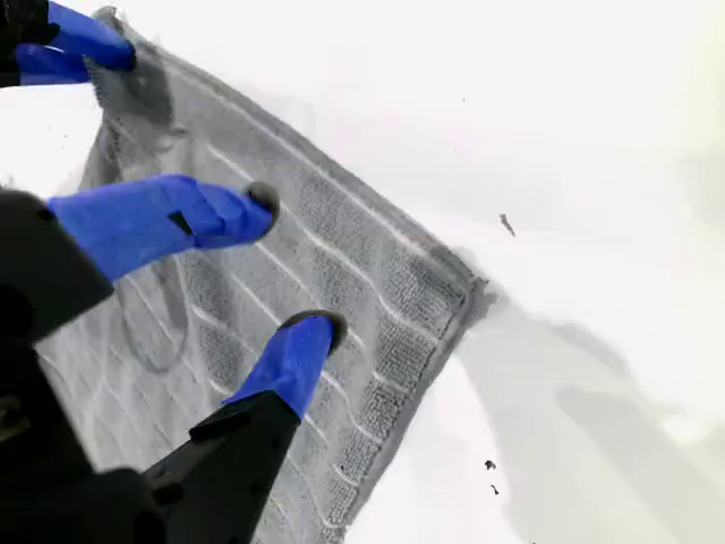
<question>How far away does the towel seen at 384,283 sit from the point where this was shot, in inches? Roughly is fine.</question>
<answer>8 in</answer>
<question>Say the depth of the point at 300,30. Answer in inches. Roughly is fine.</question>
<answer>10 in</answer>
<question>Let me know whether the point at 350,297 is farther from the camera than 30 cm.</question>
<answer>no</answer>
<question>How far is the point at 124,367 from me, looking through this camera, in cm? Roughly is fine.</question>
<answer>36 cm</answer>
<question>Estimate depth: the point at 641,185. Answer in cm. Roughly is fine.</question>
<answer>16 cm</answer>
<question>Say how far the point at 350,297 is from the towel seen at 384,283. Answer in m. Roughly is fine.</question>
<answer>0.02 m</answer>
